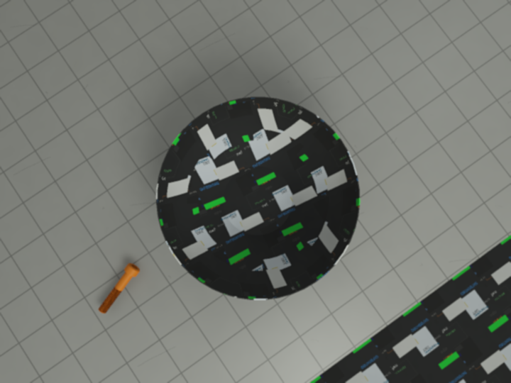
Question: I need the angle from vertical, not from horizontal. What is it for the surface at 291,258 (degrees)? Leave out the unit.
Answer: 42

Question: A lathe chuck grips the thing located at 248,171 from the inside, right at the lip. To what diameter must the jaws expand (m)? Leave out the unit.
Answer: 0.227

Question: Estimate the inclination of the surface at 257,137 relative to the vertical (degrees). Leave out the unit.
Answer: 43

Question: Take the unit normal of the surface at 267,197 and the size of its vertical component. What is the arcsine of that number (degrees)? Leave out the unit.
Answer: 90

